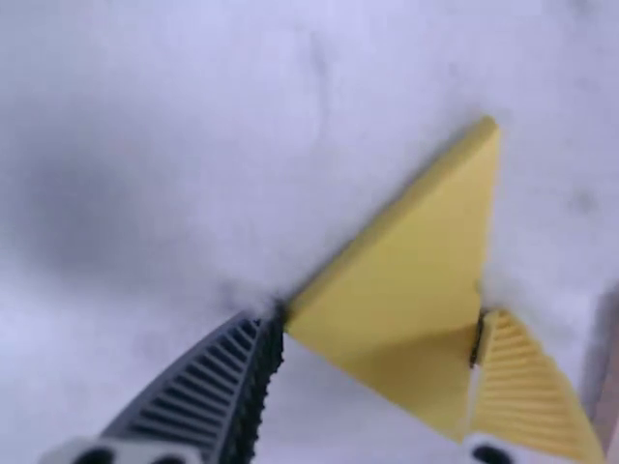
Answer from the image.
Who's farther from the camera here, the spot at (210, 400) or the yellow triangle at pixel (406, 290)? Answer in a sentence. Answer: In this photo, of the spot at (210, 400) and the yellow triangle at pixel (406, 290), the more distant one is the yellow triangle at pixel (406, 290).
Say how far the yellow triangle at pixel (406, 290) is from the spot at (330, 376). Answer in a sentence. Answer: A string stretched from the yellow triangle at pixel (406, 290) to the spot at (330, 376) would measure 4.1 centimeters.
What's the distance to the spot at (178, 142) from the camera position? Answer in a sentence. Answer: Seen from the camera, the spot at (178, 142) lies at a depth of 10.4 centimeters.
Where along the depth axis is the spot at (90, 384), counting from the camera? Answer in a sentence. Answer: Along the camera's viewing axis, the spot at (90, 384) is 15.1 centimeters out.
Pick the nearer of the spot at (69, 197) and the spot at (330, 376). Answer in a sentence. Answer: From the camera's viewpoint, the closer of the spot at (69, 197) and the spot at (330, 376) is the spot at (69, 197).
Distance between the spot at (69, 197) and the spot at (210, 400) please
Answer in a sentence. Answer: The Euclidean distance from the spot at (69, 197) to the spot at (210, 400) measures 6.3 centimeters.
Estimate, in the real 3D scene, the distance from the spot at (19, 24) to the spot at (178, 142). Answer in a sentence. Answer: Between the spot at (19, 24) and the spot at (178, 142), the distance is 3.9 centimeters.
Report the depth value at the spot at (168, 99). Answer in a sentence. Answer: In camera coordinates, the spot at (168, 99) has a depth of 9.9 centimeters.
